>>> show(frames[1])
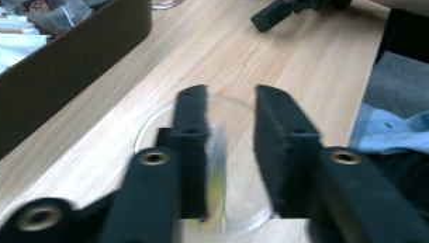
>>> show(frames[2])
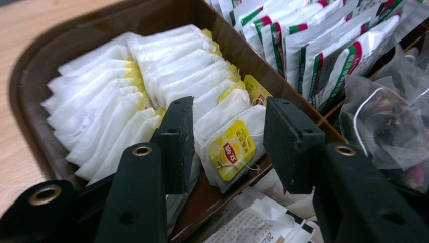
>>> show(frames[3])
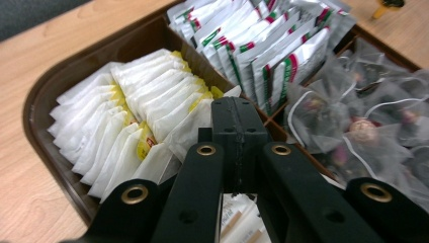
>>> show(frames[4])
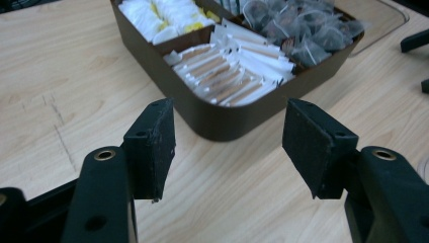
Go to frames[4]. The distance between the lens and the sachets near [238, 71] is 22.7 cm.
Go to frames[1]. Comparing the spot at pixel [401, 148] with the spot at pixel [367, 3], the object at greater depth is the spot at pixel [367, 3].
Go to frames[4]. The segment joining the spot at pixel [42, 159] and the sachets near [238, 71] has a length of 21.2 cm.
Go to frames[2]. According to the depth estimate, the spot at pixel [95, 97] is 12.7 cm from the camera.
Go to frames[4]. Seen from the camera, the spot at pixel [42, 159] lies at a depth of 21.2 cm.
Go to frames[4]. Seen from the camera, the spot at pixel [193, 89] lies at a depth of 20.9 cm.
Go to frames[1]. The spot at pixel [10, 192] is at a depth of 20.5 cm.
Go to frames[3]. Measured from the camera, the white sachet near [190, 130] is 17.2 cm away.
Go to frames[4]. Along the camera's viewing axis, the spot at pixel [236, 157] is 22.9 cm out.
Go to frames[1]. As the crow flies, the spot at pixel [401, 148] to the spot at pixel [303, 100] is 16.0 cm.
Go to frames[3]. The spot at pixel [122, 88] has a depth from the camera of 17.6 cm.
